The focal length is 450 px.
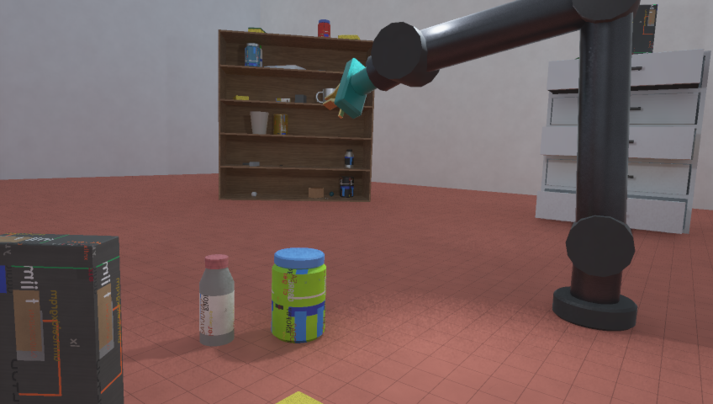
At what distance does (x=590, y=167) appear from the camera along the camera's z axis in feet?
2.29

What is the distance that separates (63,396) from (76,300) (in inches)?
3.08

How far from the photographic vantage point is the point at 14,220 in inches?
56.48

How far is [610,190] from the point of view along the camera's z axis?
68.6cm

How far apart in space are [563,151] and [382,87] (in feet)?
3.76

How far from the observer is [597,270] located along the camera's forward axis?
2.259ft

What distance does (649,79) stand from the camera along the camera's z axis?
154.3 centimetres

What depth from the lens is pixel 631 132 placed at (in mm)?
1568

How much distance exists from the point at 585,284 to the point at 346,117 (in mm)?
1862

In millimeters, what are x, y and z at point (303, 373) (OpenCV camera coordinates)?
(-62, 202, 528)

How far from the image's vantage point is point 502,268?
1037 mm

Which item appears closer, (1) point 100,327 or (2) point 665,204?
(1) point 100,327

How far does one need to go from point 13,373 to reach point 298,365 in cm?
28.7

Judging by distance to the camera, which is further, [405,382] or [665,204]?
[665,204]

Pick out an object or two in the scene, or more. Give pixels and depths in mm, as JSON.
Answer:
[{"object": "bottle", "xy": [216, 302], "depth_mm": 584}, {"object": "jar", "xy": [298, 295], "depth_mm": 594}]

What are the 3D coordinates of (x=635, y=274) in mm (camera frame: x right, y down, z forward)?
(639, 167, 1024)

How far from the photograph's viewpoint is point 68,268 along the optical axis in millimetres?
334

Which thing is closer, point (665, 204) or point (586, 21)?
point (586, 21)
